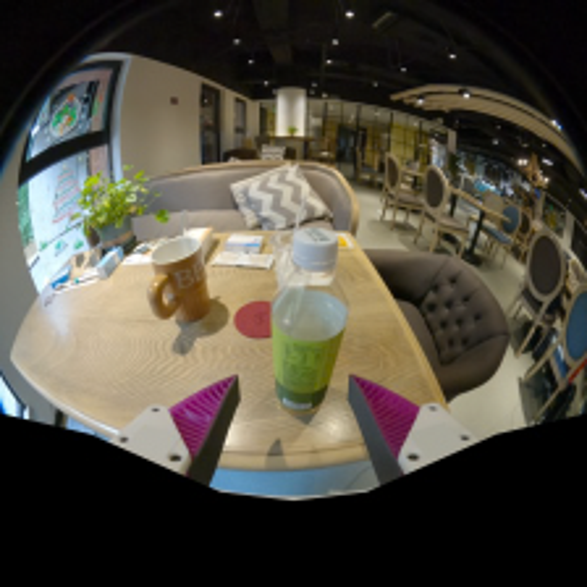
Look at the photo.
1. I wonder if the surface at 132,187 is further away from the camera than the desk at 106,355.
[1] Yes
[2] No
1
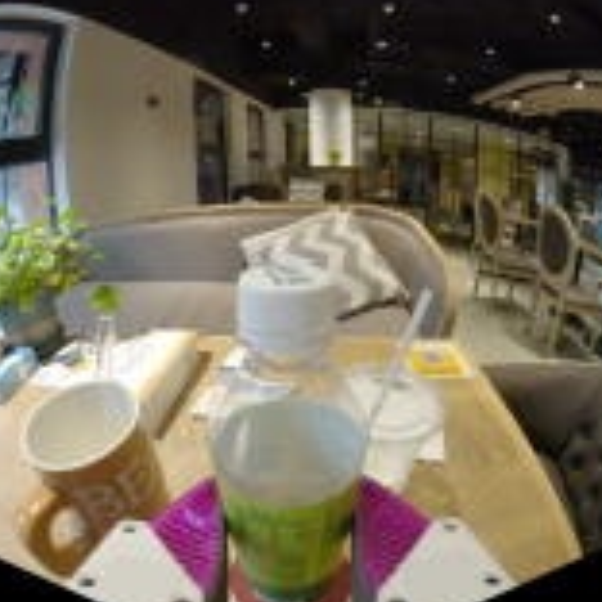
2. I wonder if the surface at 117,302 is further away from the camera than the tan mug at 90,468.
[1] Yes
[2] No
1
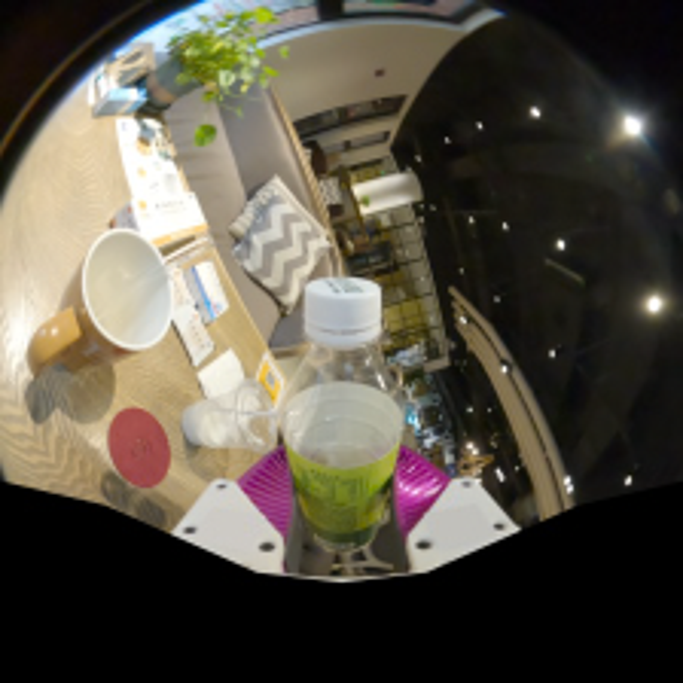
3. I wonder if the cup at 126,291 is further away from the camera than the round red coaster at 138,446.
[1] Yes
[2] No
2
